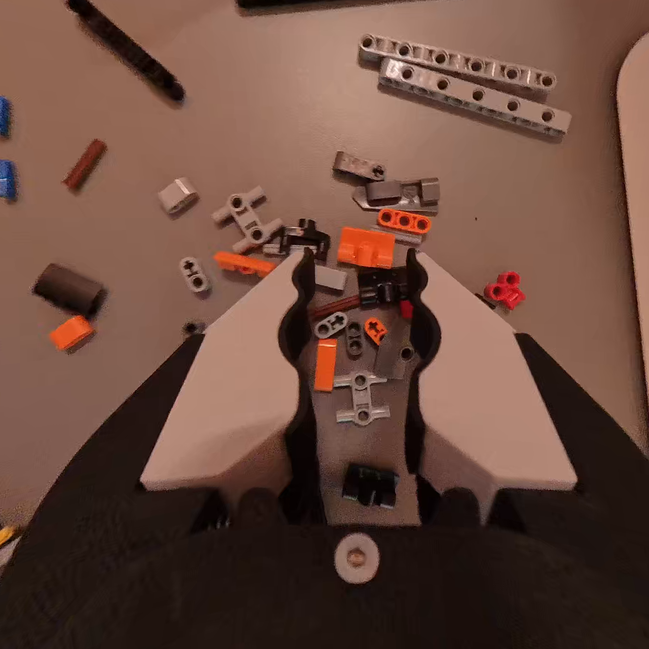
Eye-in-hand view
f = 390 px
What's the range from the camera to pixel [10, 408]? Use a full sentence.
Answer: Seen from the camera, pixel [10, 408] lies at a depth of 191 mm.
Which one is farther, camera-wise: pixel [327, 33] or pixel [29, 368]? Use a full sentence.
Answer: Of pixel [327, 33] and pixel [29, 368], the more distant from the viewpoint is pixel [29, 368].
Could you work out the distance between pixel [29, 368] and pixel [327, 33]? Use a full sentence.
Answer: The real-world distance between pixel [29, 368] and pixel [327, 33] is approximately 199 mm.
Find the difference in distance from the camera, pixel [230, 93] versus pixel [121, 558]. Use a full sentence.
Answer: Along the viewing axis, pixel [230, 93] lies beyond pixel [121, 558] by 108 mm.
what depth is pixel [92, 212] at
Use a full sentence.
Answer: From where the picture was taken, pixel [92, 212] is about 177 mm away.
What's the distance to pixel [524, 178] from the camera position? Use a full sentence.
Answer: Pixel [524, 178] is at a depth of 164 mm.
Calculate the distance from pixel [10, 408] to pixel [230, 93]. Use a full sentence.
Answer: Pixel [10, 408] and pixel [230, 93] are 170 mm apart.
